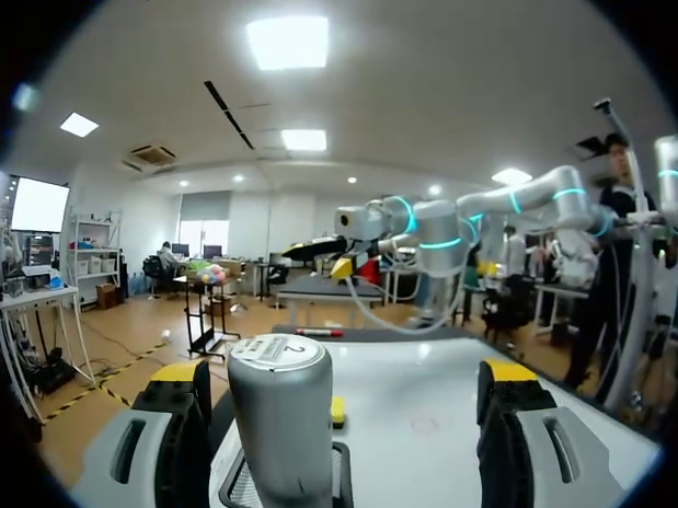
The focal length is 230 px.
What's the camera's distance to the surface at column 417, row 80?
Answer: 1.62 metres
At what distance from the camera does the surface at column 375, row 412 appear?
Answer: 0.30 metres
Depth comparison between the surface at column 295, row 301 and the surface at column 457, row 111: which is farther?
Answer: The surface at column 457, row 111
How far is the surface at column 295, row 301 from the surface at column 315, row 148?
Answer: 2.63 metres
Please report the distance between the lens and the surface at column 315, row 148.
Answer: 3.28 metres
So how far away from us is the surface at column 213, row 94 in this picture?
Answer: 1.71 metres
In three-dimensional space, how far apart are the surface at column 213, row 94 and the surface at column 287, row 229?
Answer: 3.40 metres
